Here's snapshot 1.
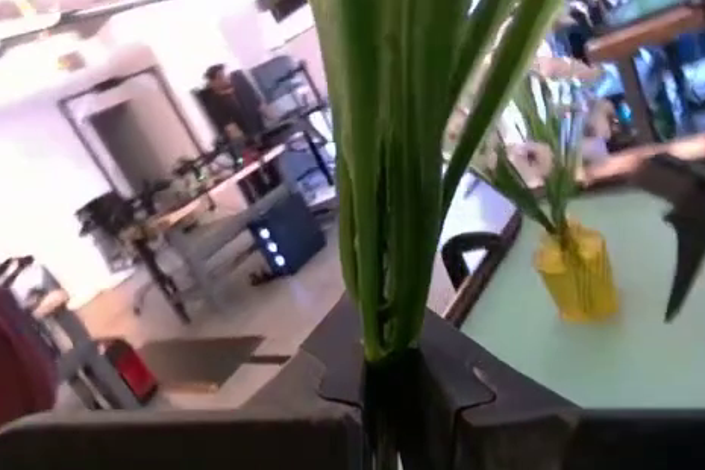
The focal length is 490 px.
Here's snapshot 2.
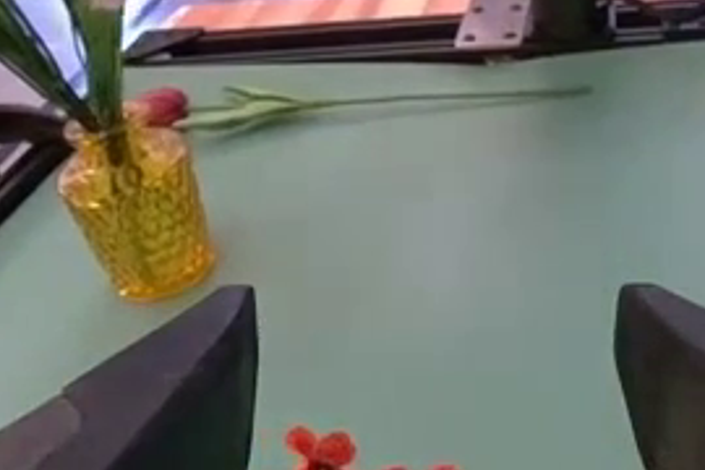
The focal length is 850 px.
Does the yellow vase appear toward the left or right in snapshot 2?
Left

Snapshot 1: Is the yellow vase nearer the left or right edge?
Right

